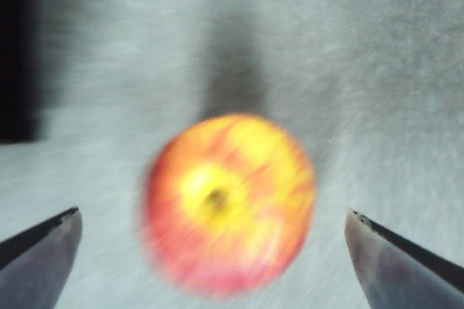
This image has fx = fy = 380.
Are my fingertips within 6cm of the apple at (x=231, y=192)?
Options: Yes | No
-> Yes
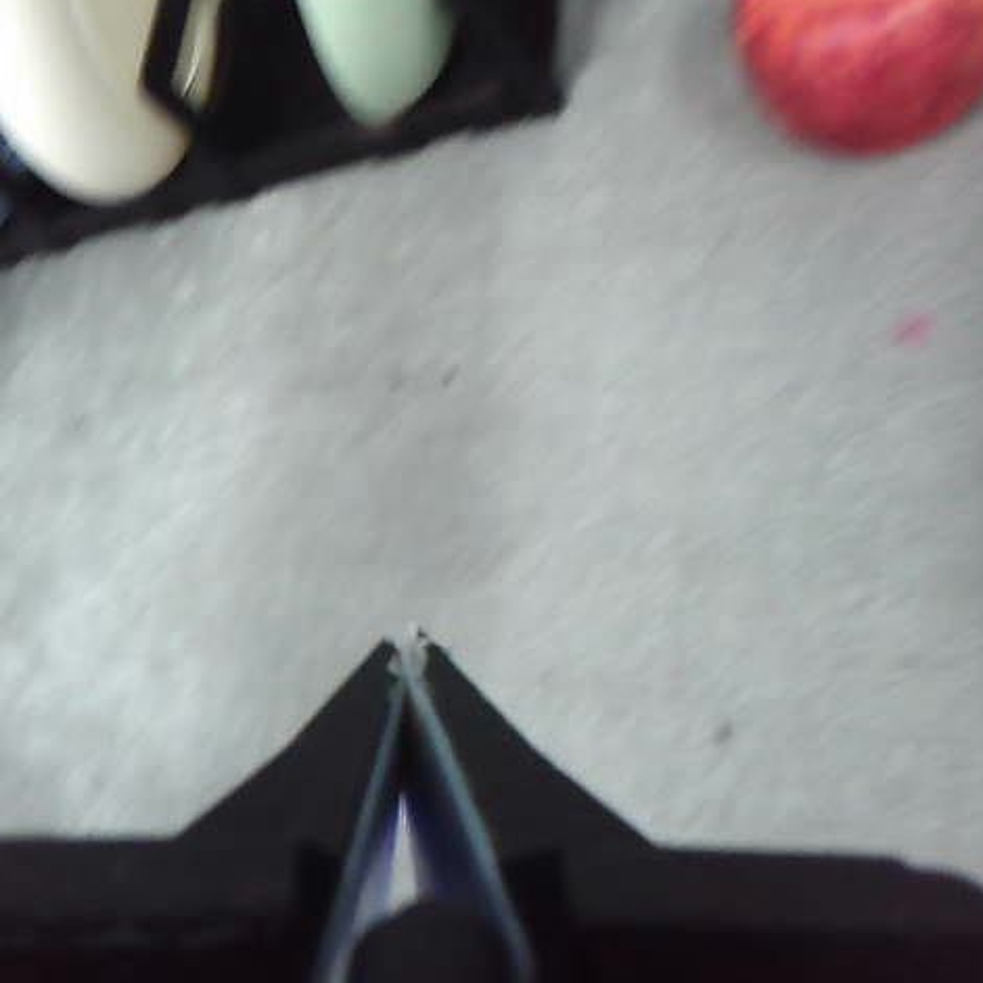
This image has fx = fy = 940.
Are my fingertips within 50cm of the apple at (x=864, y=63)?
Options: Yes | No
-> Yes
